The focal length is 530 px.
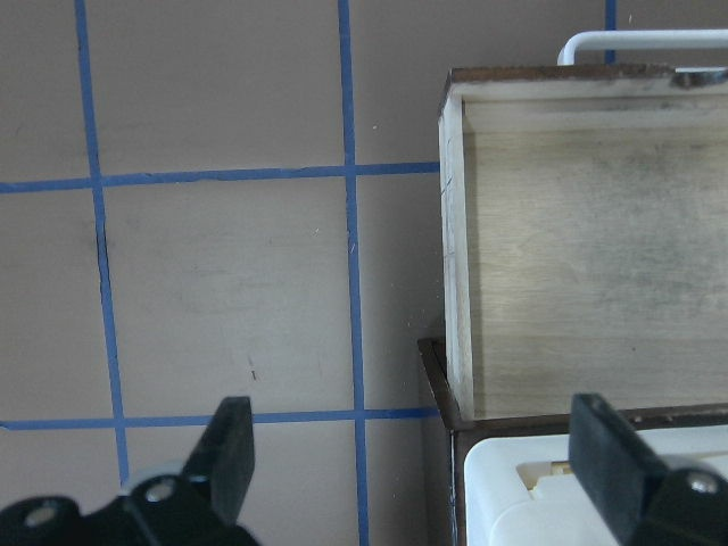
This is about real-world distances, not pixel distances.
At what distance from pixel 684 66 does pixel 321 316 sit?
40.5 centimetres

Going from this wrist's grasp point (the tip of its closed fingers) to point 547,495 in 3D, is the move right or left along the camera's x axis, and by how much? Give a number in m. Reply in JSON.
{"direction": "right", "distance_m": 0.068}

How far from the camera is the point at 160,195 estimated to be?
49.7cm

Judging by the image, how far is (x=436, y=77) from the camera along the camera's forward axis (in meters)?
0.482

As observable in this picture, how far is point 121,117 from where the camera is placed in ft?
1.605

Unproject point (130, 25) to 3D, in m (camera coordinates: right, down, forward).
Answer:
(-0.220, -0.223, 0.480)

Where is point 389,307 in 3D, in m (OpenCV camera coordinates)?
(0.016, 0.034, 0.505)

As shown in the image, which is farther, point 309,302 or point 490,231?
point 309,302

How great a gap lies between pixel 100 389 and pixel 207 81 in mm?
313

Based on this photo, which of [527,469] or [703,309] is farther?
[703,309]

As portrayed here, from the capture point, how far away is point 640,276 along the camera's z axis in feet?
1.254

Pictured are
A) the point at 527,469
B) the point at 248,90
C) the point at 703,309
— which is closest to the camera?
the point at 527,469

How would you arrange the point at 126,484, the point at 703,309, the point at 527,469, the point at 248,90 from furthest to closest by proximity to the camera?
the point at 126,484 > the point at 248,90 > the point at 703,309 > the point at 527,469

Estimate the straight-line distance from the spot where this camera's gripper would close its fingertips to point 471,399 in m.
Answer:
0.187

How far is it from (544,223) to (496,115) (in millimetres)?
85

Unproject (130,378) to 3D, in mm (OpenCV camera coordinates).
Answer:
(-236, 104, 517)

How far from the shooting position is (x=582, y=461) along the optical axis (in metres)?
0.134

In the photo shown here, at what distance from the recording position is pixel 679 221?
0.385m

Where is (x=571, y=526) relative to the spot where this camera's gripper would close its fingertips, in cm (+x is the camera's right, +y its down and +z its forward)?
(7.1, 6.8, 6.2)

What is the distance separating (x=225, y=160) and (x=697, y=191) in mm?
390

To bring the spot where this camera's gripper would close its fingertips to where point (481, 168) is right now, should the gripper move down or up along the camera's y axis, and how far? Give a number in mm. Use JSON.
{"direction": "up", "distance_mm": 114}

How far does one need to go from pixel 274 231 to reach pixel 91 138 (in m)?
0.189

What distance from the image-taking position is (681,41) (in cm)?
35.7

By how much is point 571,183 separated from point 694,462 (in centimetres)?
20.4

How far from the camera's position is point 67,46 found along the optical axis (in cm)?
48.2

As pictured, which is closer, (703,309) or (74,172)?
(703,309)

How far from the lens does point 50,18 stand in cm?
48.0
